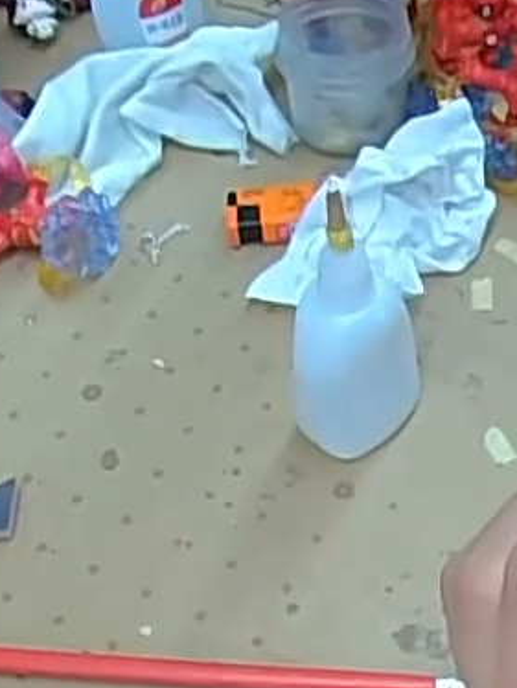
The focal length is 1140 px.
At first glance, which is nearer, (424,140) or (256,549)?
(256,549)

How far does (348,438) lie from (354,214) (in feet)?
0.331

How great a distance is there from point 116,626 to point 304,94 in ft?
0.763

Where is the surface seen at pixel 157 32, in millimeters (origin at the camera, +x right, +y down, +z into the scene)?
(-42, -133, 514)

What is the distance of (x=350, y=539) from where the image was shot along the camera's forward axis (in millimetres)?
362

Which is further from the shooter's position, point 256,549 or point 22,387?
point 22,387

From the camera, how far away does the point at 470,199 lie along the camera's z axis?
1.415 feet

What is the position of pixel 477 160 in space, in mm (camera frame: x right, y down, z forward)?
(82, -68, 429)

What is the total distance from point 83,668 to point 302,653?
0.216 ft

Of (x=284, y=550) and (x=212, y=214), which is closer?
(x=284, y=550)

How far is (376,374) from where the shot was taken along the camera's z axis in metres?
0.357

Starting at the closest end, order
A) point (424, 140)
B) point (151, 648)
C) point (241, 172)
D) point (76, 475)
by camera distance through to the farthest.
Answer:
point (151, 648)
point (76, 475)
point (424, 140)
point (241, 172)

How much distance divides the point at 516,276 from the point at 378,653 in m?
0.162

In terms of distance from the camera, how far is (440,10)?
47.2 centimetres

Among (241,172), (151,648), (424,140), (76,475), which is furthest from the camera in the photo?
(241,172)

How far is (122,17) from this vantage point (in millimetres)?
512

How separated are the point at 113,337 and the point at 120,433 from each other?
44 mm

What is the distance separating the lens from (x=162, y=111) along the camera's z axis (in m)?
0.489

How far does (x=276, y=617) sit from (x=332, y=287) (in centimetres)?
10.2

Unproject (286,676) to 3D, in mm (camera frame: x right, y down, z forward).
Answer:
(8, 98, 327)

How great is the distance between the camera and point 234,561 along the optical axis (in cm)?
35.9

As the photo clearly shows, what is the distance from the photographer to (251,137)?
0.487 m

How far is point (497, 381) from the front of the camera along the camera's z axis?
0.395m
